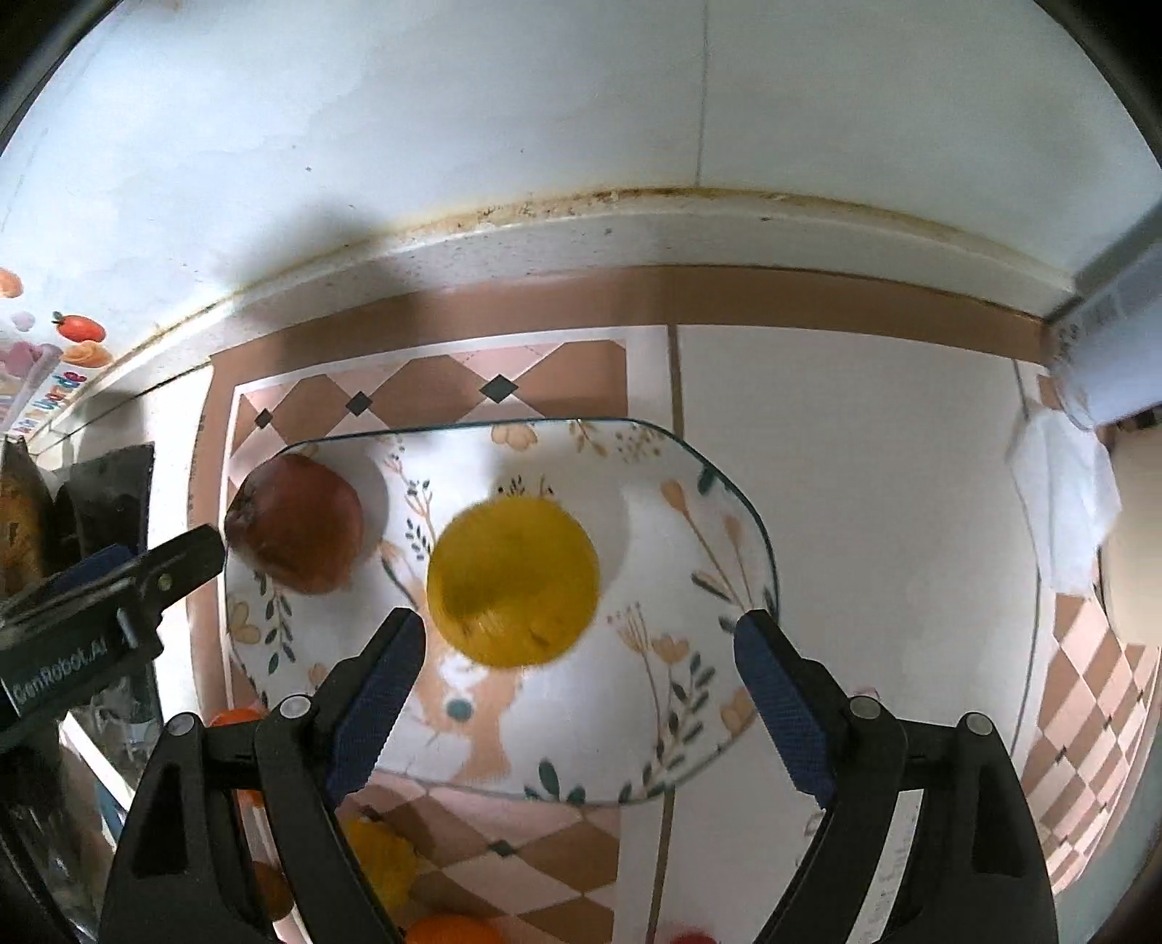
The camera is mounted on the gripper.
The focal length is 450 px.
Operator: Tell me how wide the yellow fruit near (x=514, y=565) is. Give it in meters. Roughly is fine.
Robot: about 0.06 meters
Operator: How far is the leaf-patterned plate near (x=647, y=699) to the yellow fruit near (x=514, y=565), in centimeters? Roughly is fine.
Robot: about 9 centimeters
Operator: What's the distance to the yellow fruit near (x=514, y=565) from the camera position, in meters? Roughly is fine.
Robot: about 0.13 meters
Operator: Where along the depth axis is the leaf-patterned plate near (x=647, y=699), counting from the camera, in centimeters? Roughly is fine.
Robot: about 17 centimeters
